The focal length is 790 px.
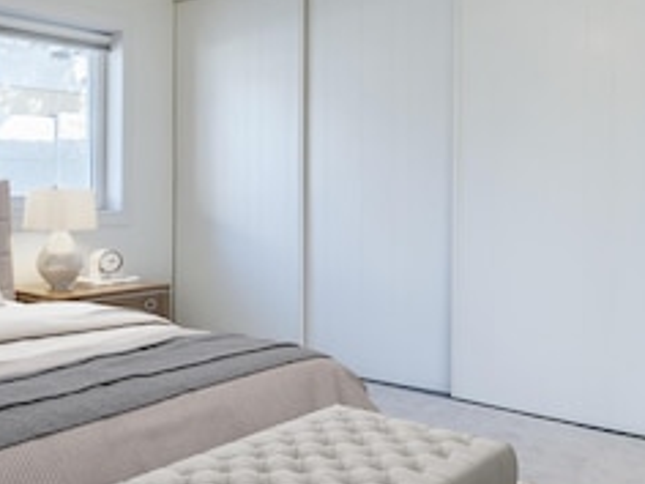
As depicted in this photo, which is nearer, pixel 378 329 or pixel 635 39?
pixel 635 39

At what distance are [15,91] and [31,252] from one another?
100 centimetres

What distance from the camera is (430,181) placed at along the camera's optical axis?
186 inches

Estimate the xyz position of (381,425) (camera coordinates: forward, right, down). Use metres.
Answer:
(2.40, 0.14, 0.51)

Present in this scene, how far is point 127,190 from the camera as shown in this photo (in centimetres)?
520

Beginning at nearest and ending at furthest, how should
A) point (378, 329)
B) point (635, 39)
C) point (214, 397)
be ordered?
point (214, 397) < point (635, 39) < point (378, 329)

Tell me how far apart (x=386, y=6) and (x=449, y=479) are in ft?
11.0

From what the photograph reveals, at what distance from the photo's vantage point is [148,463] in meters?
2.04

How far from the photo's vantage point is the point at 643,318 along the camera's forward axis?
4.13 meters

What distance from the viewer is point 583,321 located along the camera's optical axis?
14.0 feet

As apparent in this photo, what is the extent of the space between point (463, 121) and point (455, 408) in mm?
1514

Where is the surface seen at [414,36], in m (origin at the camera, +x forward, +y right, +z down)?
(4.70, 0.50, -1.19)

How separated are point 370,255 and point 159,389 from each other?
9.20ft

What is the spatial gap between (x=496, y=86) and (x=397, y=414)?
1770 millimetres

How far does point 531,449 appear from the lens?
388 cm

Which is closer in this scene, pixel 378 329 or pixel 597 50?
pixel 597 50

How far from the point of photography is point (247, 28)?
17.1 feet

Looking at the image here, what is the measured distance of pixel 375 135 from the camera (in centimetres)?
487

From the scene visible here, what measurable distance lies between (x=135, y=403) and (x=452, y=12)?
3.18 meters

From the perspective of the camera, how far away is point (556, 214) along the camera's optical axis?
14.1ft

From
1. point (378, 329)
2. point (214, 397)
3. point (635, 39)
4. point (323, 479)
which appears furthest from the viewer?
point (378, 329)

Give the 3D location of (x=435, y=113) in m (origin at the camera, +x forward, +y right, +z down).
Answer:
(4.66, 0.60, -0.74)

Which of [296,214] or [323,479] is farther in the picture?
[296,214]
